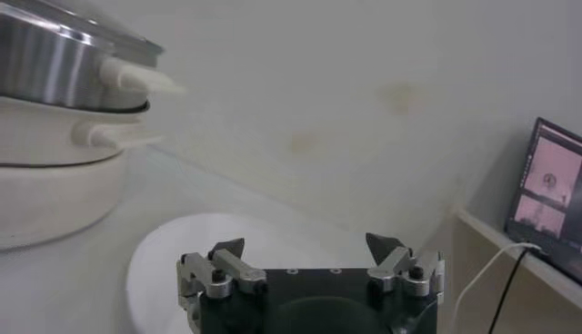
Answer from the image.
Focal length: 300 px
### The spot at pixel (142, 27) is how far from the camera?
0.621 metres

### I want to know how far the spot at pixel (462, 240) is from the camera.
0.668 metres

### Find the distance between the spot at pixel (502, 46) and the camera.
0.620 metres

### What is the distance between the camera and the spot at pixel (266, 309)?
0.134 metres

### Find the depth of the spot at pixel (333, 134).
0.663 metres

